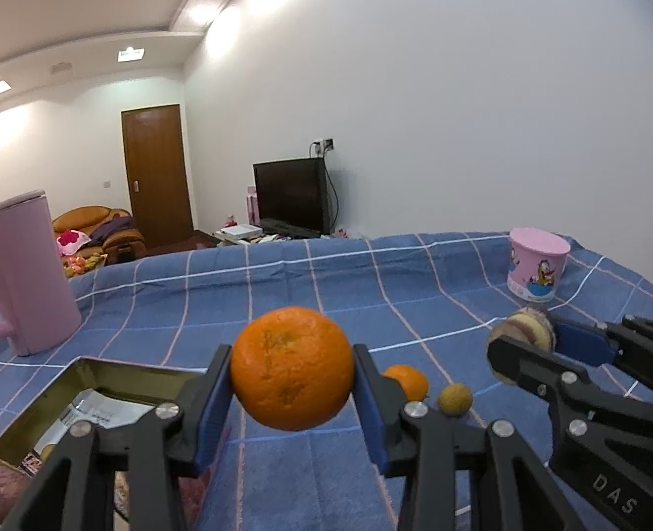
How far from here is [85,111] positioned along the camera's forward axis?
269.7 cm

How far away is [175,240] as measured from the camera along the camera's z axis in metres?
4.02

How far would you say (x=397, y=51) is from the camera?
3.672 feet

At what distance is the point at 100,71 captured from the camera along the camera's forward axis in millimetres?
2617

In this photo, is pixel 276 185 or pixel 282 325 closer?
pixel 282 325

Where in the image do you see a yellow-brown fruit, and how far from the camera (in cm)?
[454, 398], 19.4 cm

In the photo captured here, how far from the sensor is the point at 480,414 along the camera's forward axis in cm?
19.2

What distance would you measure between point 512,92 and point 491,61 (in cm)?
14.8

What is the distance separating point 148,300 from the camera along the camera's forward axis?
37.6cm

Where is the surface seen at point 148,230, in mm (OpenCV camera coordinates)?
(-2483, -522, 3708)

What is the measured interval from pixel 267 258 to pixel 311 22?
71.61 inches

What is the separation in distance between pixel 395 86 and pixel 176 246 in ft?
11.99

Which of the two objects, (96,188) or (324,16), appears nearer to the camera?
(324,16)

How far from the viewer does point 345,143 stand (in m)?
1.58

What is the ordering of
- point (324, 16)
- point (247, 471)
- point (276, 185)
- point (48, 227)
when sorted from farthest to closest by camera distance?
1. point (276, 185)
2. point (324, 16)
3. point (48, 227)
4. point (247, 471)

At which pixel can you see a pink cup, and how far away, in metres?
[536,259], 0.338 metres

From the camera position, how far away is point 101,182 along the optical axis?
3.10 m

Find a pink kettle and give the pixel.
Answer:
(16, 273)

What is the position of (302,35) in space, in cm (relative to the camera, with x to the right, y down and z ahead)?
(-10.8, -148.9, 154.4)

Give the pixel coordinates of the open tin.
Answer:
(28, 425)

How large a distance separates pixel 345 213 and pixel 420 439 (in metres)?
1.70

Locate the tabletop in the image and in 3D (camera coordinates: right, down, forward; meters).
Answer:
(300,284), at (-0.035, 0.025, 0.403)

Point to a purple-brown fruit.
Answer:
(2, 491)
